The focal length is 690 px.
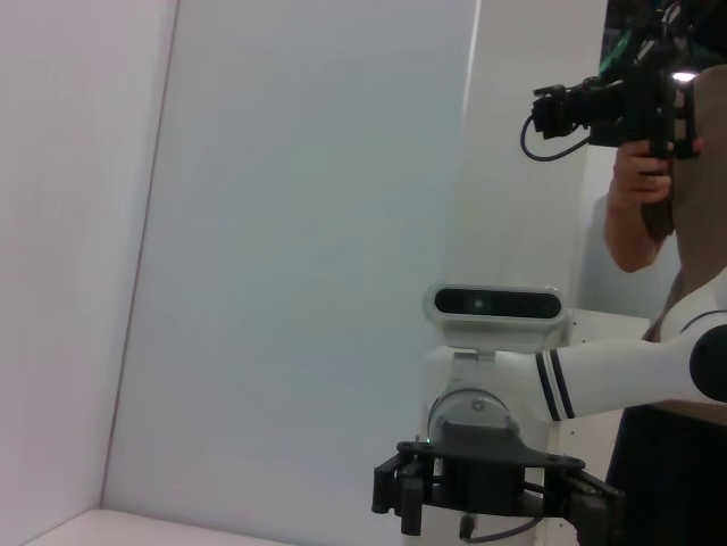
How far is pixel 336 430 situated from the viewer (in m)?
0.837

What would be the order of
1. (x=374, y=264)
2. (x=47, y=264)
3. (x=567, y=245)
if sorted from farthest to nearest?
1. (x=567, y=245)
2. (x=374, y=264)
3. (x=47, y=264)

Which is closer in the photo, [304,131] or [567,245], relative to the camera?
[304,131]

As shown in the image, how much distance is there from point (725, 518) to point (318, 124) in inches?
27.34

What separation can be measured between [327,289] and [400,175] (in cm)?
16.7

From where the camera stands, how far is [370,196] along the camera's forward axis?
0.859 m

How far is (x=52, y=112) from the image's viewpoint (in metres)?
0.685

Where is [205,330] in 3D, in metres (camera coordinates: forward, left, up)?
(0.883, 0.192, -0.069)

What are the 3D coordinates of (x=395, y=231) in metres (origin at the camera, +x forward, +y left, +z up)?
(0.850, -0.049, 0.055)

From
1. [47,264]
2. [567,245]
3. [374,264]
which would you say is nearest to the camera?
[47,264]

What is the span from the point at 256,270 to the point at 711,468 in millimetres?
613

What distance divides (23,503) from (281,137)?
1.658 feet

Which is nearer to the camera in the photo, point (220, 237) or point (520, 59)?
point (220, 237)

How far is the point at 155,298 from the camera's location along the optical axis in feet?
2.949

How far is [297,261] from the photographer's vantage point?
87.1 cm

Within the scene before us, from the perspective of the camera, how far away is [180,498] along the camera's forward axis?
85.1 centimetres

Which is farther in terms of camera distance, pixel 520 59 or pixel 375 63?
pixel 520 59

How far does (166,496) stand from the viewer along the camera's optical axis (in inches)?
33.56

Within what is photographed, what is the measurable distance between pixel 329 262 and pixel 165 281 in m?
0.219

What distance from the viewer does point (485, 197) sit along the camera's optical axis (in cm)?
175.5

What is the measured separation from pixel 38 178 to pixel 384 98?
0.411m

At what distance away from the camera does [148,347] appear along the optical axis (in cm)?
89.1

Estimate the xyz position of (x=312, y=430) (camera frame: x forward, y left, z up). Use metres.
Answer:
(0.841, 0.052, -0.187)
